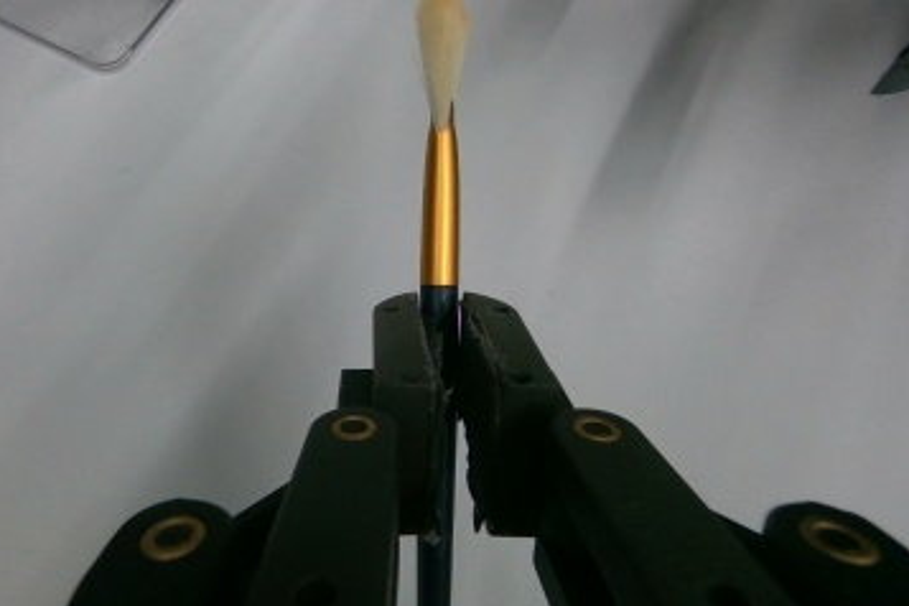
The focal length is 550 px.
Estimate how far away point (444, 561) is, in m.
0.092
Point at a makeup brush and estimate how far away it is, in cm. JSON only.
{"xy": [441, 204], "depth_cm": 9.6}
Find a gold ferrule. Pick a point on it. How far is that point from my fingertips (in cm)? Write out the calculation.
Where the fingertips would meet: at (439, 342), depth ≈ 11.4 cm
Gold ferrule: at (441, 156), depth ≈ 9.6 cm
Ahead = object depth - fingertip depth = 9.6 - 11.4 = -1.8 cm
Right of the fingertips ≈ -0.1 cm
Down from the fingertips ≈ -3.4 cm
Total distance = √(ahead² + right² + down²) = √((-1.8)² + (-0.1)² + (-3.4)²) = 3.8 cm
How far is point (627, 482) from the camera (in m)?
0.061
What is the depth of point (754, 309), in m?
0.198
